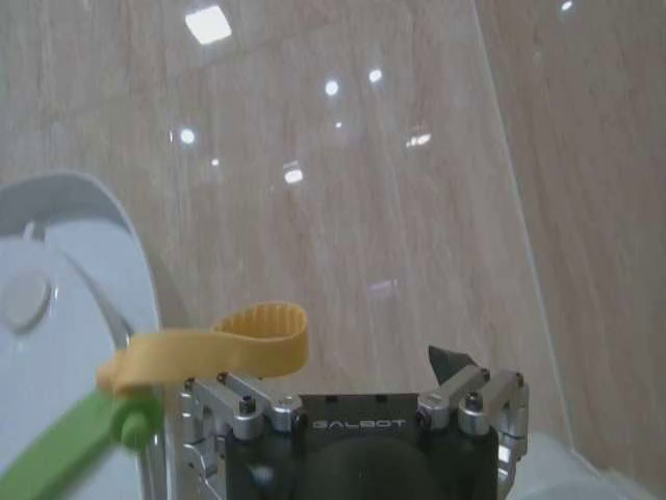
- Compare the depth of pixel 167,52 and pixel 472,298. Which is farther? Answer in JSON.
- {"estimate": "pixel 167,52"}
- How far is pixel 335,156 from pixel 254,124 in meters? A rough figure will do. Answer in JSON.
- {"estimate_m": 0.13}
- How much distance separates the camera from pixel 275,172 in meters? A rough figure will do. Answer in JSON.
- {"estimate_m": 0.49}
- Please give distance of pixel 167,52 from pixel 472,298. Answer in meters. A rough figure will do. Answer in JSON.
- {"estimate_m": 0.53}
